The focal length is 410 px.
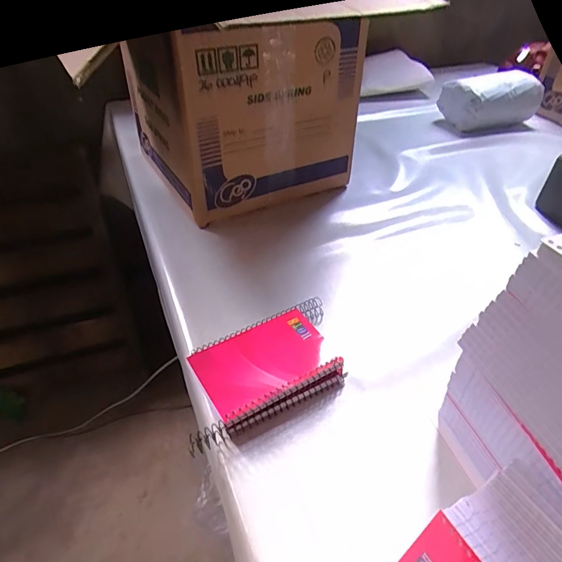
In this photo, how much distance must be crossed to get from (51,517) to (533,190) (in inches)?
50.32

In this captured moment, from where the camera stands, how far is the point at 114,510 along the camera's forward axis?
1.037 meters

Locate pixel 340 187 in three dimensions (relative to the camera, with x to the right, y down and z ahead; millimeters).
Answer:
(99, -156, 690)

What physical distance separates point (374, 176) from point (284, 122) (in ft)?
0.793

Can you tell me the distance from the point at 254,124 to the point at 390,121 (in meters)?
0.483

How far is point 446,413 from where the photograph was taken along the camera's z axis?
14.63 inches

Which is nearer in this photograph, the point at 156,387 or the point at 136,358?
the point at 156,387

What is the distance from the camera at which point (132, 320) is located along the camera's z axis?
4.412ft

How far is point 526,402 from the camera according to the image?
272 mm

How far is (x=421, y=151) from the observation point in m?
0.822

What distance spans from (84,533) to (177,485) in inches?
9.27

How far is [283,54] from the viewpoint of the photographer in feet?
1.693

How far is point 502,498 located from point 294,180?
497 mm

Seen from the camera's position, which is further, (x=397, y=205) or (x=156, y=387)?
(x=156, y=387)

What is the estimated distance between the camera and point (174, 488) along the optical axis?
106.0 cm

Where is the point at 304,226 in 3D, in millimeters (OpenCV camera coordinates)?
(36, -83, 634)

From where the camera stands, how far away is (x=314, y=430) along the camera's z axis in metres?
0.373

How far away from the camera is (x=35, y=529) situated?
0.993 metres

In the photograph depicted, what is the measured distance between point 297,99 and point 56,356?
43.27 inches

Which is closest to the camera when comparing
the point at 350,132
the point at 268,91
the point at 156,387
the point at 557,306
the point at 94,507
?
the point at 557,306

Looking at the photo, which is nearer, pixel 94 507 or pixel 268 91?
pixel 268 91

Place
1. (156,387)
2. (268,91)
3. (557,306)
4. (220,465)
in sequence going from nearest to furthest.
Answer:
(557,306), (220,465), (268,91), (156,387)

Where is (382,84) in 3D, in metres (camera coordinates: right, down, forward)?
(0.258, -0.499, 1.054)
